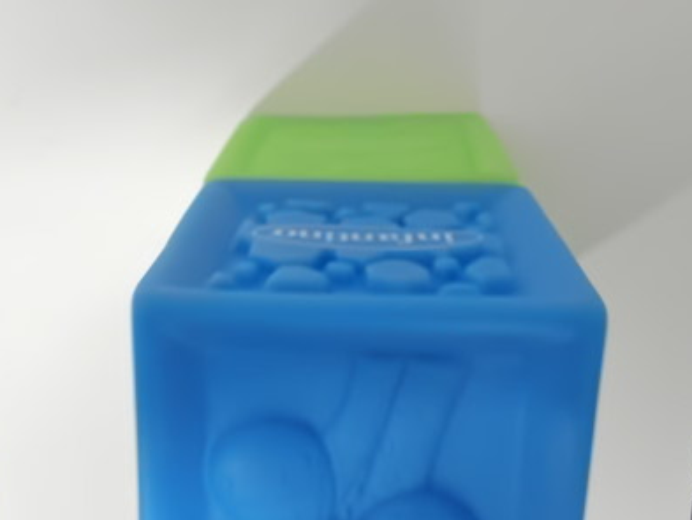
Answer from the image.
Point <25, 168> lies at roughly 21 cm from the camera.
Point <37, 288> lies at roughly 22 cm from the camera.
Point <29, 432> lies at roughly 23 cm from the camera.
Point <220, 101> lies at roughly 20 cm from the camera.
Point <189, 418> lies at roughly 10 cm from the camera.
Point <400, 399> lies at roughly 10 cm from the camera.
